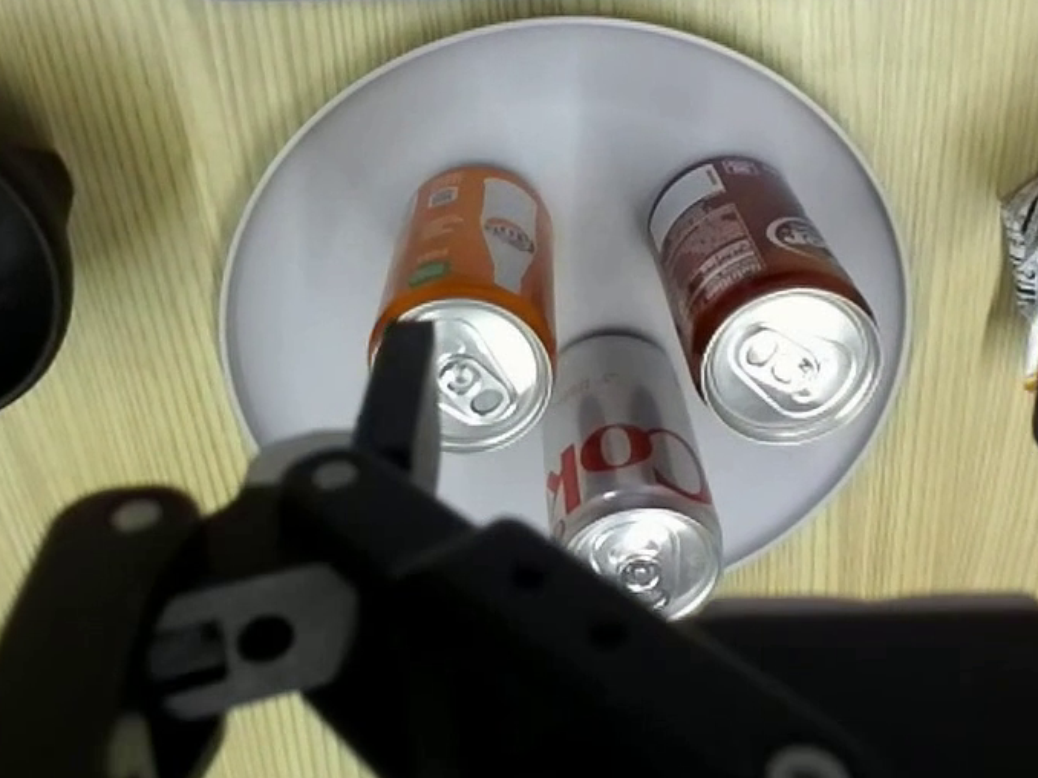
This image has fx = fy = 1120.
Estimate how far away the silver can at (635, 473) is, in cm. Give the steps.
Physical size ≈ 5.4 cm
Edge pixels: (544, 497), (698, 457)
Size in the image = √((698 − 544)² + (497 − 457)²) = 159 px
Depth = focal length × physical size ÷ size in the image = 1120 × 5.4 ÷ 159 = 38.0 cm
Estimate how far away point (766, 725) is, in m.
0.072
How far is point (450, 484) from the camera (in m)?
0.472
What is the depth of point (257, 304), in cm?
42.6
